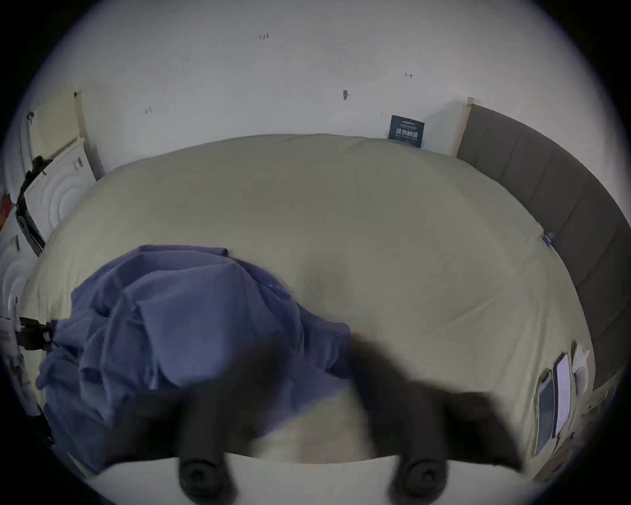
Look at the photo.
Figure out whether point (194, 220) or point (416, 336) is nearer the camera. Reply in plain English.
Weighing point (416, 336) against point (194, 220) for camera distance, the nearer is point (416, 336).
Which of these is closer to the viewer: point (372, 273) or point (190, 128)? Reply in plain English.
Between point (372, 273) and point (190, 128), the one closer to the camera is point (372, 273).
Compute the depth of point (240, 132) in camera coordinates. Reply in plain English.
The depth of point (240, 132) is 0.689 m.
